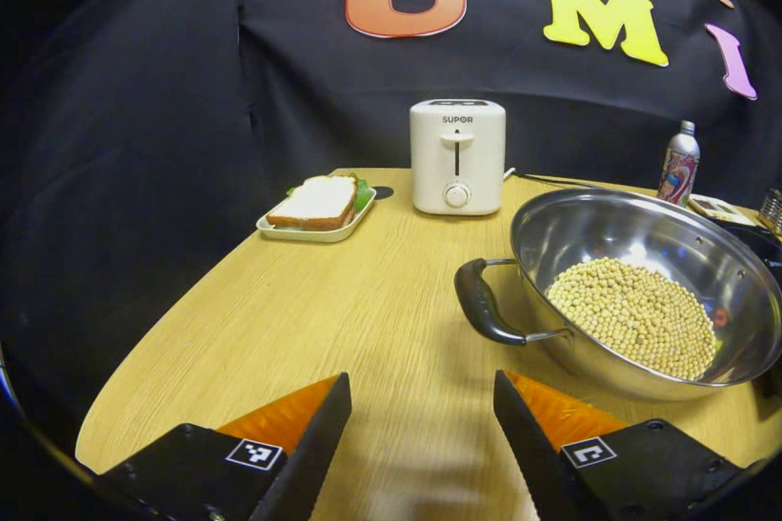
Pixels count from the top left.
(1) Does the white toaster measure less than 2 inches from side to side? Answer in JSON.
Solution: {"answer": false}
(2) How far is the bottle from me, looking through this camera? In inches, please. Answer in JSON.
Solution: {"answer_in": 13.3}
